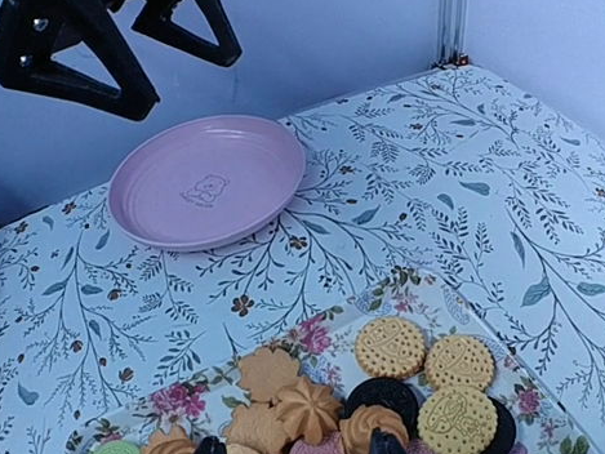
closer one? the point at (364, 335) / the point at (116, 92)
Answer in JSON.
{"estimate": "point at (116, 92)"}

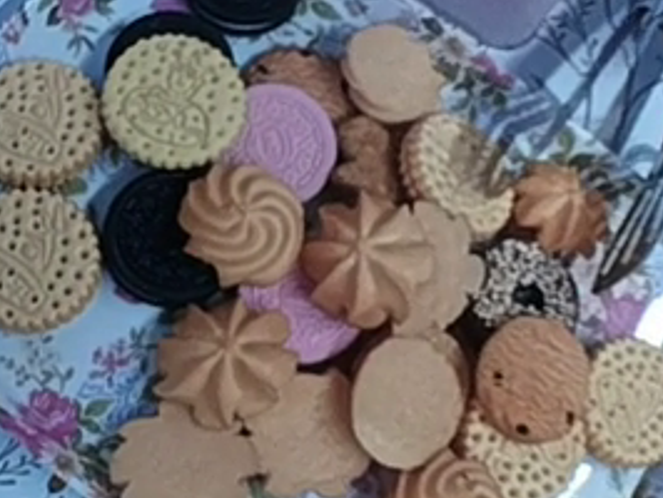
closer one? the point at (639, 225) / the point at (327, 292)
Answer in JSON.
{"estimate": "point at (327, 292)"}

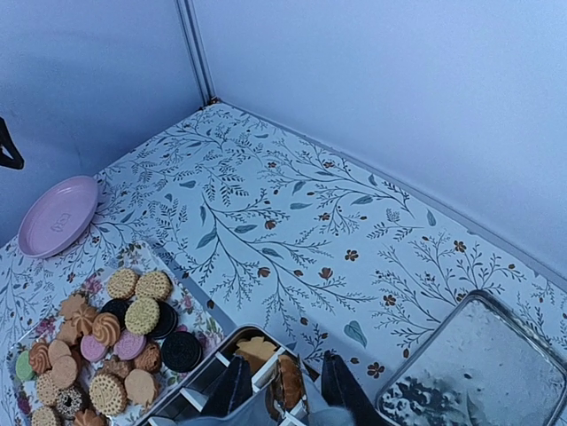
closer one? the point at (283, 43) / the point at (74, 320)
Answer in JSON.
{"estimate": "point at (74, 320)"}

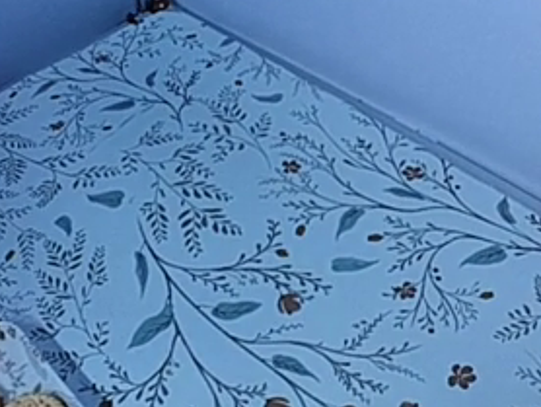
closer one? the point at (98, 145) / the point at (14, 388)
Answer in JSON.
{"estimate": "point at (14, 388)"}

